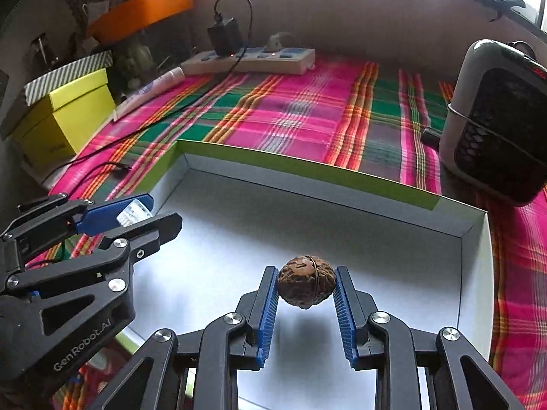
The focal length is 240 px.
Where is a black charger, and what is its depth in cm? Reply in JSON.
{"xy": [225, 37], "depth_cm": 29.5}
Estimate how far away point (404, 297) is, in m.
0.128
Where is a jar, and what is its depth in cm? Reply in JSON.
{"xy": [134, 213], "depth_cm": 11.3}
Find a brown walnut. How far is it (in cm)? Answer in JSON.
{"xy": [306, 281], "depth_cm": 10.0}
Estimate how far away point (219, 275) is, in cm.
13.9
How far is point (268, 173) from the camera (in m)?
0.165
